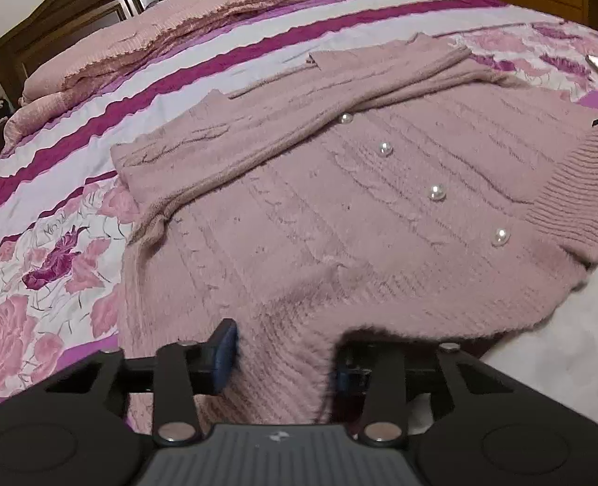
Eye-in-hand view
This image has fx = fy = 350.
Is the separation between the surface at (x=379, y=394) and the camera under 49 mm? Reply YES or NO. -> NO.
Please tell me the depth of the surface at (x=312, y=200) as seen from the camera. -> About 254 mm.
Which would the camera see as farther away: the surface at (x=39, y=150) or the surface at (x=271, y=150)? -> The surface at (x=39, y=150).
For this image, determine the depth of the surface at (x=238, y=11). -> About 1039 mm.
What's the distance from my viewpoint to the surface at (x=142, y=136)? -> About 409 mm.
